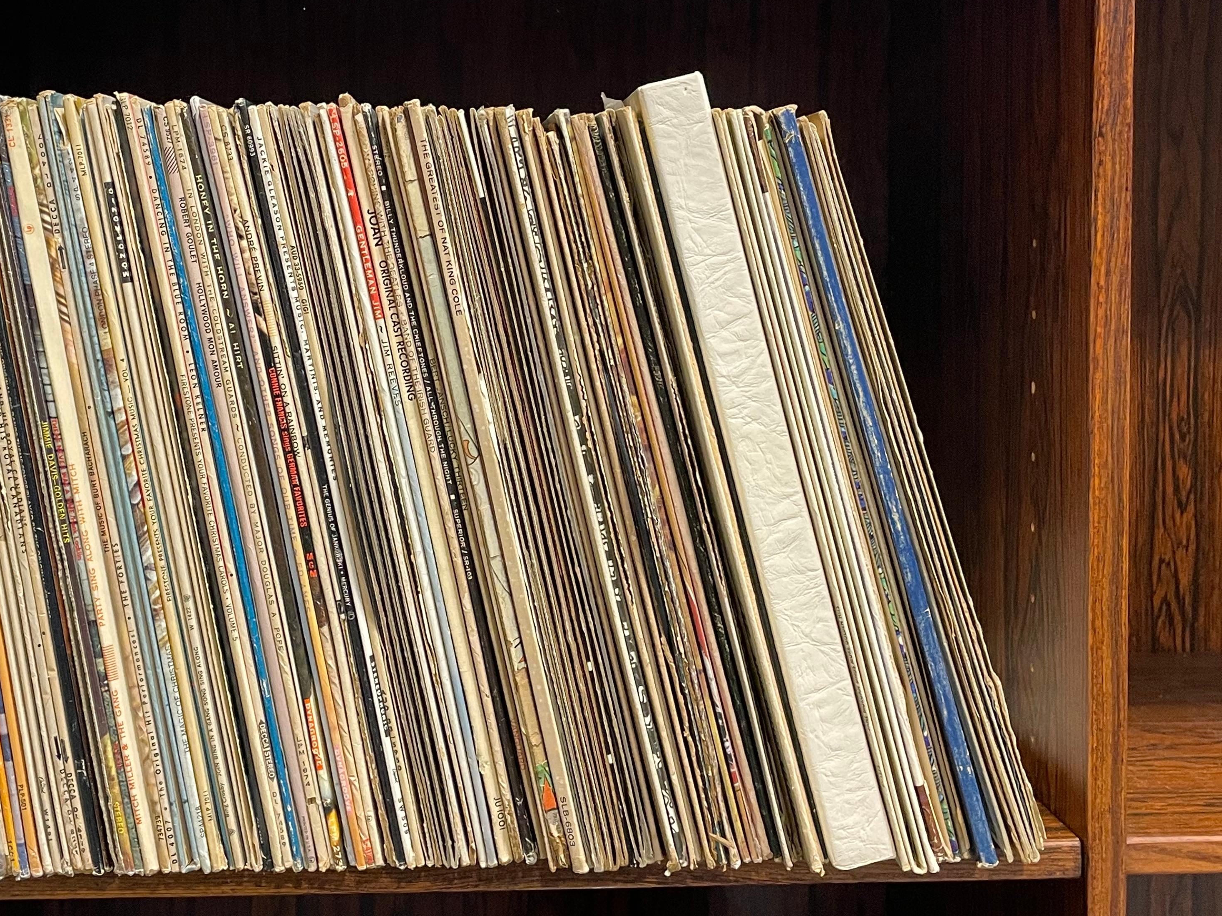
<question>What's the span of the blue album spine @ (224, 490) along its longest direction? I need it in centimetres.</question>
<answer>32.1 centimetres</answer>
<question>Work out how far the blue album spine @ (224, 490) is from the camera's viewpoint. I need it in centimetres.</question>
<answer>79.9 centimetres</answer>
